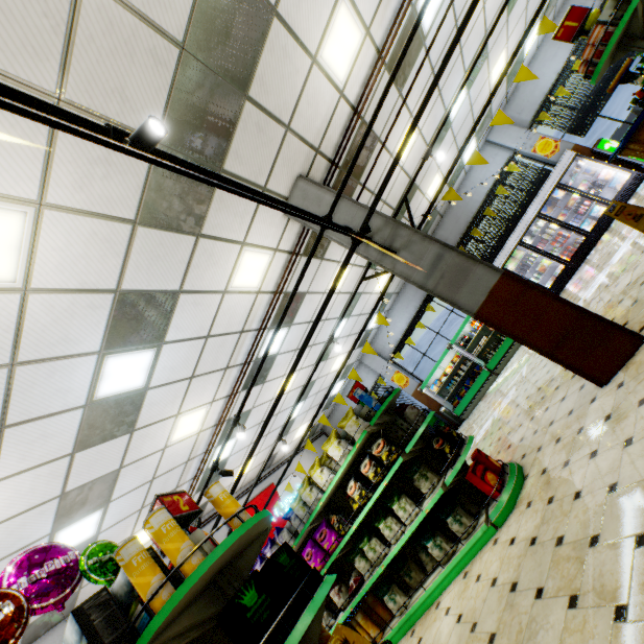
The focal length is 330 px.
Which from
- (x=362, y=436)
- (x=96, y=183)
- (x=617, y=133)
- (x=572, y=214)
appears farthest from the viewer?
(x=617, y=133)

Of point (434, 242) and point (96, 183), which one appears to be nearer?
point (96, 183)

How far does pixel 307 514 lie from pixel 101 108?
5942 mm

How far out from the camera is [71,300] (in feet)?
11.9

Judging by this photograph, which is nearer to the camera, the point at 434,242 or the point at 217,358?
the point at 434,242

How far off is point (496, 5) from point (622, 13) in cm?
585

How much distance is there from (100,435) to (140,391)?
2.74 ft

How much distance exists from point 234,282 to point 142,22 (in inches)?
132

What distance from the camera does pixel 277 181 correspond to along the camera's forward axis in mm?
5164

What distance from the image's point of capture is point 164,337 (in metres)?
5.03

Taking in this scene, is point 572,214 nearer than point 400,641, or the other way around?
point 400,641

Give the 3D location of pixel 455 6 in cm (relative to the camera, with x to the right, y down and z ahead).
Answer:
(257, -608, 648)

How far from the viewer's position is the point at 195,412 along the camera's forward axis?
6.86 metres

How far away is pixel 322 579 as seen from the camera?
2.15 meters

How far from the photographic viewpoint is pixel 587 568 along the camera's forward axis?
2308 mm

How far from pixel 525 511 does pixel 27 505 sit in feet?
21.2

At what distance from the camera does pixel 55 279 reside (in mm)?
3395

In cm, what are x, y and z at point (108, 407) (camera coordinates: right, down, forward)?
(-316, 126, 488)

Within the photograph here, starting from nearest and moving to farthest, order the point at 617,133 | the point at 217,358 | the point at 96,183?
1. the point at 96,183
2. the point at 217,358
3. the point at 617,133

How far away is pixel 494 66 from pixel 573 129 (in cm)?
422

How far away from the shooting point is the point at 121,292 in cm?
407

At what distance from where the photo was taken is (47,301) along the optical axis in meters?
3.44

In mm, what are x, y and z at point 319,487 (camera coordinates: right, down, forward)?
(-40, 2773, 5573)
